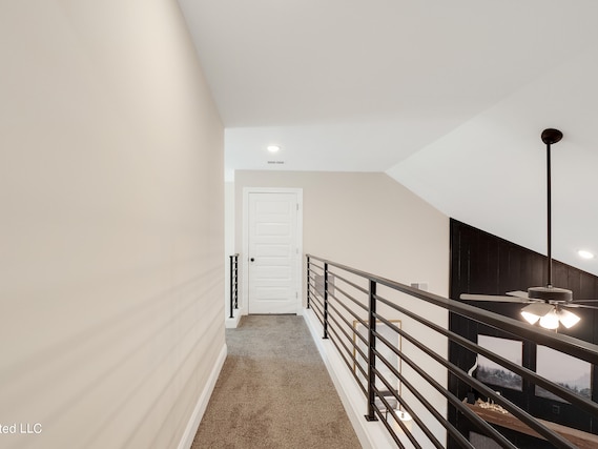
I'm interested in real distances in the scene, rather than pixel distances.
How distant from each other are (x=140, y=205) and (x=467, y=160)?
3540 millimetres

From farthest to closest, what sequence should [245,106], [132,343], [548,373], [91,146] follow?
[548,373]
[245,106]
[132,343]
[91,146]

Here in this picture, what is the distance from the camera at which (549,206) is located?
2.63m

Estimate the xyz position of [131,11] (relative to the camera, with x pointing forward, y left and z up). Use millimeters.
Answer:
(1016, 549, 699)

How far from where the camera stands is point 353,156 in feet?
13.8

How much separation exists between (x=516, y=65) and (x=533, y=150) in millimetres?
1195

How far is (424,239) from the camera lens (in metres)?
5.34

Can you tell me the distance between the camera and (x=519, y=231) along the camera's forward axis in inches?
179

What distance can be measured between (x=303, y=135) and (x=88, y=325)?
115 inches

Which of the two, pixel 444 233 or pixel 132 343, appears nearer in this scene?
pixel 132 343

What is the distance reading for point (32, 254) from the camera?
584mm

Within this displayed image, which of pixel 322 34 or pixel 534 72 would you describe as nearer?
pixel 322 34

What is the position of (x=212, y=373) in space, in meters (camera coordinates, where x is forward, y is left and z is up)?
(2.40, 0.66, -1.14)

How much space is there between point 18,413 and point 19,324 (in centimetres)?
16

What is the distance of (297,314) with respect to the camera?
489 centimetres

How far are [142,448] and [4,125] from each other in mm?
1140

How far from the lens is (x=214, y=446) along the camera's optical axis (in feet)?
5.83

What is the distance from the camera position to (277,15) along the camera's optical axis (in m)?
1.60

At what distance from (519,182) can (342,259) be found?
254 centimetres

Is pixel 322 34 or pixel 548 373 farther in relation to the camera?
pixel 548 373

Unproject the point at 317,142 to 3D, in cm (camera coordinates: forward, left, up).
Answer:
(361, -21, 93)

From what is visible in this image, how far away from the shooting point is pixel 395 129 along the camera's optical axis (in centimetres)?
325

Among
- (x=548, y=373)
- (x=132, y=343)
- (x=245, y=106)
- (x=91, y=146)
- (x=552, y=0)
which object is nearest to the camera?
(x=91, y=146)
